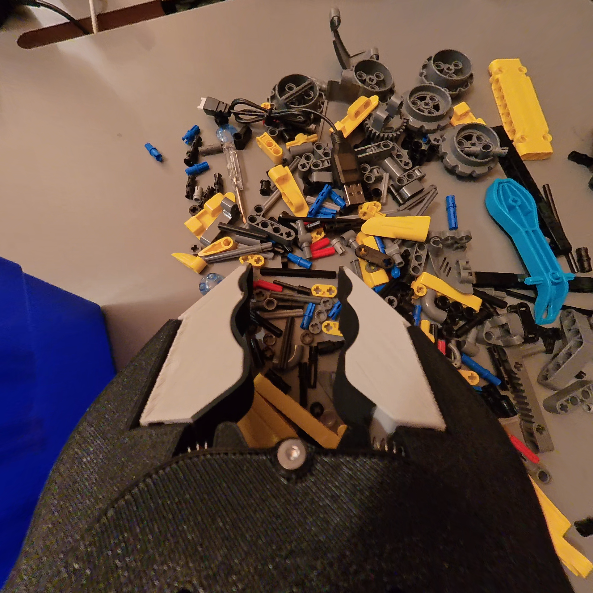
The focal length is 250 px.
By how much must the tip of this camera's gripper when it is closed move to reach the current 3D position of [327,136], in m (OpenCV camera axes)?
(0.023, -0.102, 0.028)

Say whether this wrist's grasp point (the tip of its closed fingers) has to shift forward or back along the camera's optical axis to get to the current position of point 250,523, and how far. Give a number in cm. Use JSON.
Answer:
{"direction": "back", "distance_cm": 11.0}

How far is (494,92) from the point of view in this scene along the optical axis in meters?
0.194

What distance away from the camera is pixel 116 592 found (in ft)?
0.119

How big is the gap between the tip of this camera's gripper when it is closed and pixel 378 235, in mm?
56

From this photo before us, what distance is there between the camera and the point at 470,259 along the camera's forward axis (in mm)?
162

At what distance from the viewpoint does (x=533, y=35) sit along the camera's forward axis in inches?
8.35

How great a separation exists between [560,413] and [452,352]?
63mm

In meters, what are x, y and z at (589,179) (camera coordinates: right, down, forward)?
(0.209, -0.084, 0.178)

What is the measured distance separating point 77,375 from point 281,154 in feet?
0.553

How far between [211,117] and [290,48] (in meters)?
0.093

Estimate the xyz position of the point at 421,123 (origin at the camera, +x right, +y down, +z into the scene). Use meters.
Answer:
(0.087, -0.121, 0.174)

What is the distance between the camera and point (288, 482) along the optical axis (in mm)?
48

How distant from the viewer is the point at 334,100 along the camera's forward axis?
17.6 centimetres

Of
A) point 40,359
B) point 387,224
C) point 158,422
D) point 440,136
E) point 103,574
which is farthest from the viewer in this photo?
point 440,136

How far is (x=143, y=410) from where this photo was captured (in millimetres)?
64

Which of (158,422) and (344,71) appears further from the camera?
(344,71)

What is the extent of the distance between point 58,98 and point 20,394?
0.227m

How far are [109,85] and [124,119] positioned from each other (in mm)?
36

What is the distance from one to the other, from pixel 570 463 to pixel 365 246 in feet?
0.525

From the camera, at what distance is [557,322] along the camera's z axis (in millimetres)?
152

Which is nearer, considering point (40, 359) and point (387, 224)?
point (40, 359)

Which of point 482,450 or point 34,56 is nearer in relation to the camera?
point 482,450

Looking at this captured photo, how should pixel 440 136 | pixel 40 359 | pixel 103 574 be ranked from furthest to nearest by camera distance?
1. pixel 440 136
2. pixel 40 359
3. pixel 103 574

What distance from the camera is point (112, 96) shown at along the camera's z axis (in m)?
0.188

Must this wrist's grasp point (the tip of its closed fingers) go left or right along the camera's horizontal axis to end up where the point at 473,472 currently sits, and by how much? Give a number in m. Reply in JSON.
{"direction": "right", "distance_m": 0.038}

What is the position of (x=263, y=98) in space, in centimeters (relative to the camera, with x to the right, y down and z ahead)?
(-2.5, -15.1, 19.1)
